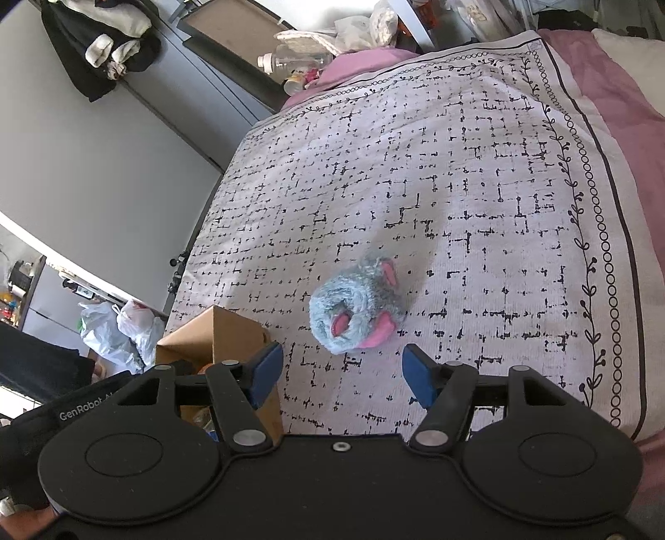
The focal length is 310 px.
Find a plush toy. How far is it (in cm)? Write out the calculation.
Location: (358, 308)
Edge pixels: (314, 336), (399, 283)
Apparent span = √((399 - 314)² + (336 - 283)²) = 100 px
True span ≈ 9.1 cm
Distance from the camera = focal length × true span / apparent span = 310 × 9.1 / 100 = 28.2 cm
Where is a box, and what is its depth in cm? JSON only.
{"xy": [216, 337], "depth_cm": 30.7}
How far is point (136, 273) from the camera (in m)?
1.262
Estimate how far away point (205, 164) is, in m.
1.613
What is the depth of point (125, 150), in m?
1.181
